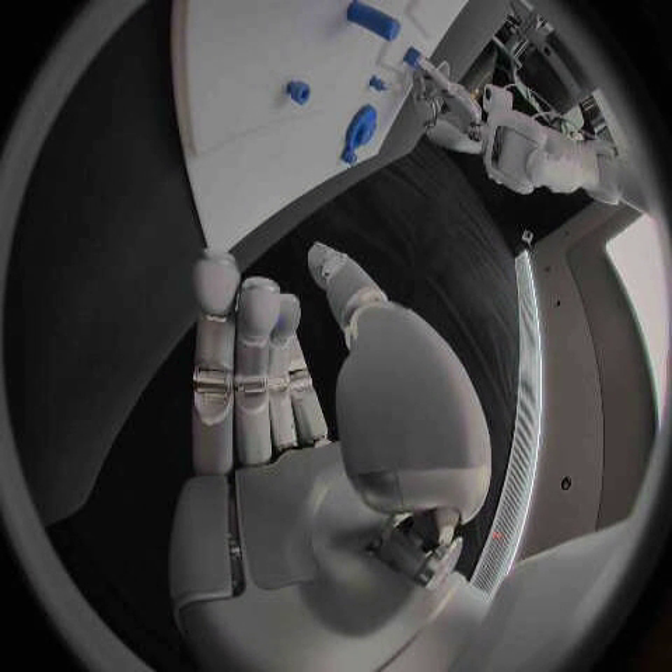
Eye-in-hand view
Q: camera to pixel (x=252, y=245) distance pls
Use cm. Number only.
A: 24.1
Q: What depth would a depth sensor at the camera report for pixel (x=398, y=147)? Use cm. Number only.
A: 43.2
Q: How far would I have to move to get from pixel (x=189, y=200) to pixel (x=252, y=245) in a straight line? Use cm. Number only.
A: 12.9
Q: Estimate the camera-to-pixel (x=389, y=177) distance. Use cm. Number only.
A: 113.3
